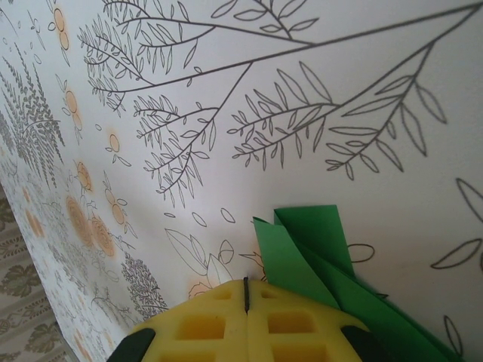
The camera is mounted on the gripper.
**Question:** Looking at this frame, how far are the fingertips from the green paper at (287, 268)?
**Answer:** 2.2 cm

